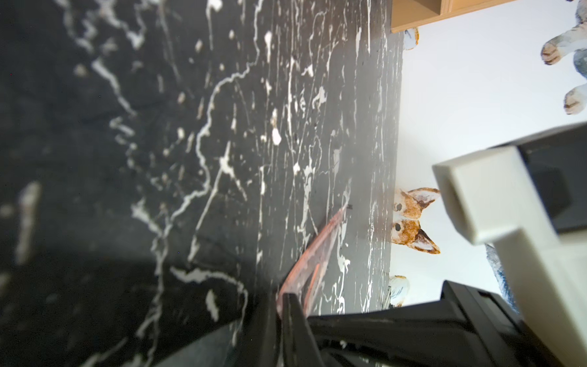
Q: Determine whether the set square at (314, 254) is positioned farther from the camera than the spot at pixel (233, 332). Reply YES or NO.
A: YES
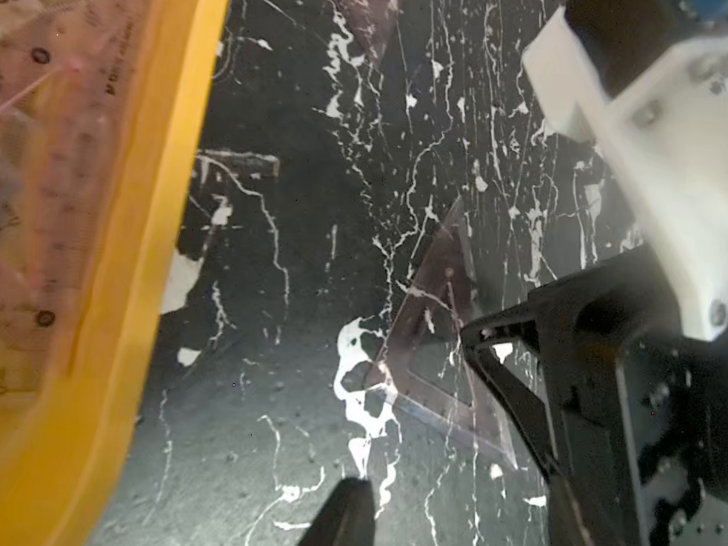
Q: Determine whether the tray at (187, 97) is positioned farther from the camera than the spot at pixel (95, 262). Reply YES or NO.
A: NO
